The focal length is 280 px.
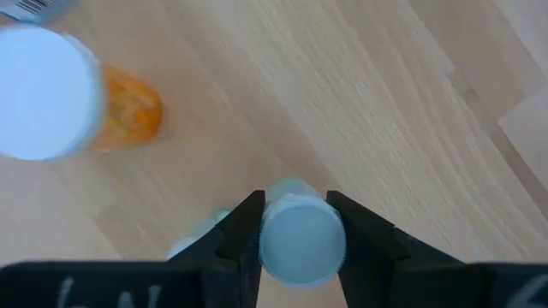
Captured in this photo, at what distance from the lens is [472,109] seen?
156 millimetres

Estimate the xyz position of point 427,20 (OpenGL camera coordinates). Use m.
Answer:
(0.087, 0.074, -0.154)

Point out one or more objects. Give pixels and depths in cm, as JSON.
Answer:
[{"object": "teal bottle", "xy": [301, 238], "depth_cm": 7.9}]

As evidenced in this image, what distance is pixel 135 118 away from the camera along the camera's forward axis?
0.428 ft

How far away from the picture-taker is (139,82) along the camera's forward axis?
0.15 metres

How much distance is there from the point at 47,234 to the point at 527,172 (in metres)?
0.32

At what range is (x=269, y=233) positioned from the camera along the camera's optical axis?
0.08m

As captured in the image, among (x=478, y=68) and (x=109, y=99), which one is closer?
(x=109, y=99)

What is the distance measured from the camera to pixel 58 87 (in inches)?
3.59

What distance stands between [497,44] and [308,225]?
0.531 ft

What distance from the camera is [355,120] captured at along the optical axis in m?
0.16

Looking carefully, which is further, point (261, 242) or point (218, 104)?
point (218, 104)

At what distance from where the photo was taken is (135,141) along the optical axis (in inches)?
5.59

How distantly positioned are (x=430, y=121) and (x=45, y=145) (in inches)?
7.01

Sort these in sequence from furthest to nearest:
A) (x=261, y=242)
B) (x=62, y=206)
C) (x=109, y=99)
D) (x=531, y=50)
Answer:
(x=62, y=206) → (x=531, y=50) → (x=109, y=99) → (x=261, y=242)

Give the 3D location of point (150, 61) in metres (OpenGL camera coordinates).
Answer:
(-0.069, 0.052, -0.156)

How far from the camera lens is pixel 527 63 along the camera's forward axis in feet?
0.51

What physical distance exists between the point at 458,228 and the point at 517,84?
88mm
